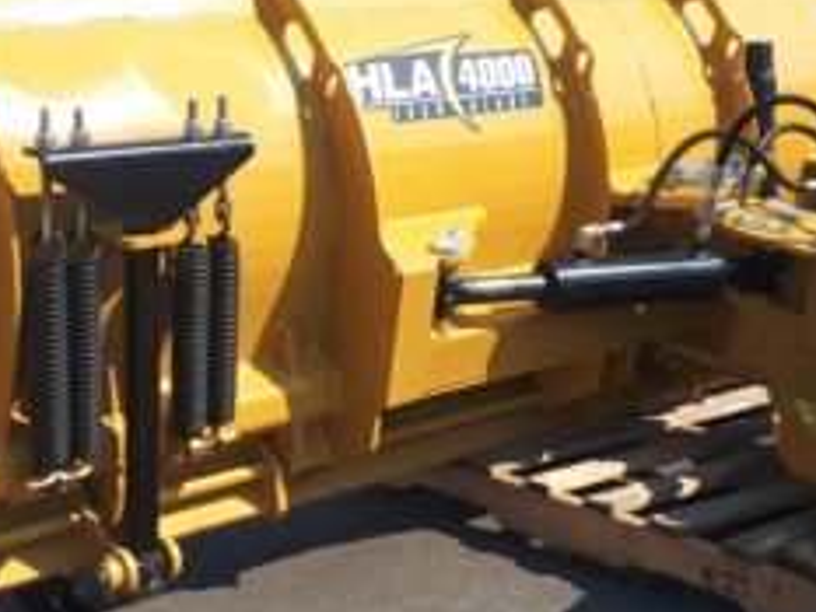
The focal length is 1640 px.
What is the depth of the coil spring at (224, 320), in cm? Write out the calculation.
Endpoints: (225, 232), (223, 429)
Actual span: about 33.3 cm
Span in pixels = sqrt((225 - 223)^2 + (429 - 232)^2) = 197 px
Depth = focal length * actual span / span in pixels = 1640 * 33.3 / 197 = 277.2 cm
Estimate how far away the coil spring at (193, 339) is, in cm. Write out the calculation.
Endpoints: (192, 237), (189, 443)
Actual span: about 34.2 cm
Span in pixels = sqrt((192 - 189)^2 + (443 - 237)^2) = 206 px
Depth = focal length * actual span / span in pixels = 1640 * 34.2 / 206 = 272.3 cm
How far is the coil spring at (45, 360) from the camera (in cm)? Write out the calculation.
Endpoints: (46, 243), (45, 480)
Actual span: about 37.0 cm
Span in pixels = sqrt((46 - 45)^2 + (480 - 243)^2) = 237 px
Depth = focal length * actual span / span in pixels = 1640 * 37.0 / 237 = 256.0 cm
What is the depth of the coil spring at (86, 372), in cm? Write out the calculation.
Endpoints: (85, 252), (88, 466)
Actual span: about 34.0 cm
Span in pixels = sqrt((88 - 85)^2 + (466 - 252)^2) = 214 px
Depth = focal length * actual span / span in pixels = 1640 * 34.0 / 214 = 260.6 cm
